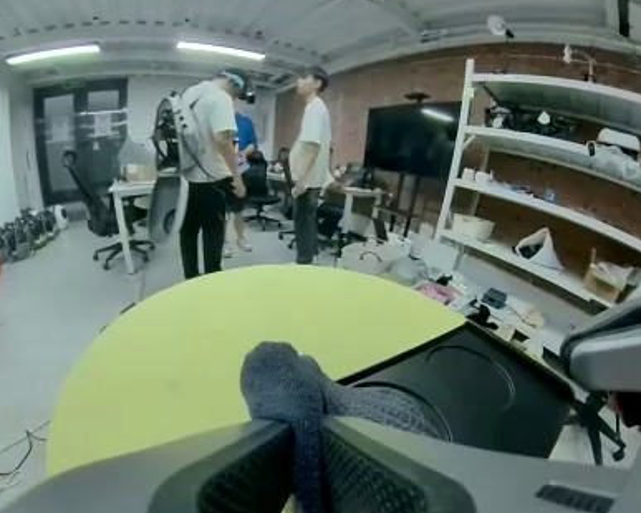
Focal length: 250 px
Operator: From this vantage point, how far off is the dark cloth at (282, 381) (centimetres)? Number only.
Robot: 9.3
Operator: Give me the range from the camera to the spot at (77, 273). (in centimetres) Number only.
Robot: 188.4
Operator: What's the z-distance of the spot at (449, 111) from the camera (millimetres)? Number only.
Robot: 2262
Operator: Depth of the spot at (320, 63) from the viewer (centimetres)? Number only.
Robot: 427.8
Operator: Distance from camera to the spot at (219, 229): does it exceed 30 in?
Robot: Yes.
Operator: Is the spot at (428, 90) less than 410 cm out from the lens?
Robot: Yes.
